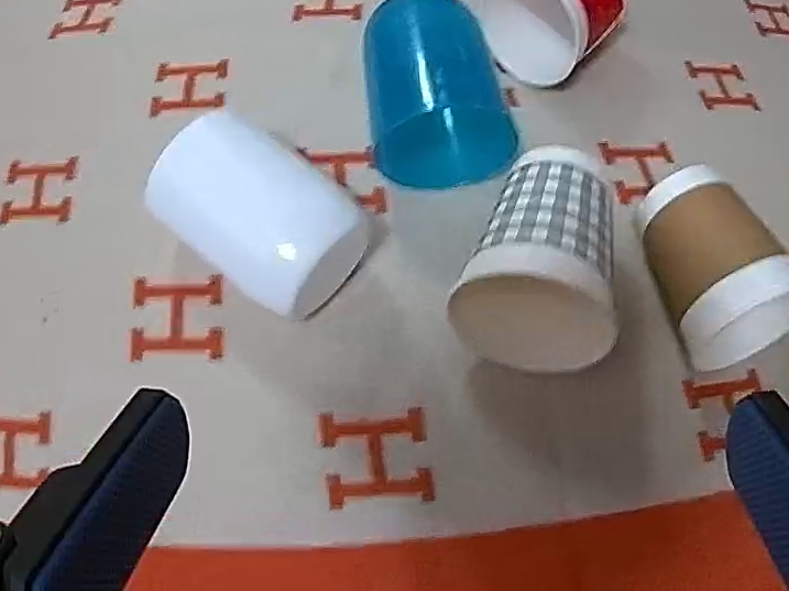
Input: In a horizontally flipped copy of this photo, which side of the white cup located at [254, 229] would the brown paper cup located at [723, 267] be on: left or right?
[a] right
[b] left
Output: b
Input: If a level laser beam moves downward across the image from its top, which of the red paper cup located at [558, 13] or the brown paper cup located at [723, 267] does it cross first?
[a] the brown paper cup
[b] the red paper cup
Output: b
Input: If a hook dragged the grey checked paper cup located at [540, 261] horizontally until it lined up with the picture's centre, would it move left or right?
[a] right
[b] left
Output: b
Input: Zoomed in at the bottom of this image and scrolling up, which of the brown paper cup located at [723, 267] or the red paper cup located at [558, 13] comes into view first?
[a] the red paper cup
[b] the brown paper cup
Output: b
Input: If a cover slid in from the right edge of the image, would the blue plastic cup located at [434, 87] be hidden after or before the white cup located at [254, 229]?
[a] after
[b] before
Output: b
Input: If x increases rightward in the image, is the image x of the red paper cup located at [558, 13] minus the image x of the blue plastic cup located at [434, 87] positive or negative?
[a] positive
[b] negative
Output: a
